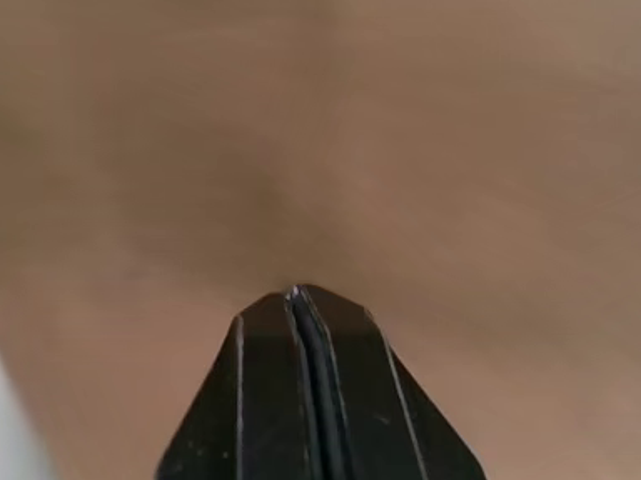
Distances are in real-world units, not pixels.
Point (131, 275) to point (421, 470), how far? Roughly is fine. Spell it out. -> Five centimetres.
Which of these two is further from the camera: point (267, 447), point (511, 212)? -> Point (511, 212).
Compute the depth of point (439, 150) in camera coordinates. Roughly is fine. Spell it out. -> Eight centimetres.
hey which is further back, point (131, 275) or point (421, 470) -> Point (131, 275).
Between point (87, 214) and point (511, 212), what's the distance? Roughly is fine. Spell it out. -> Six centimetres.
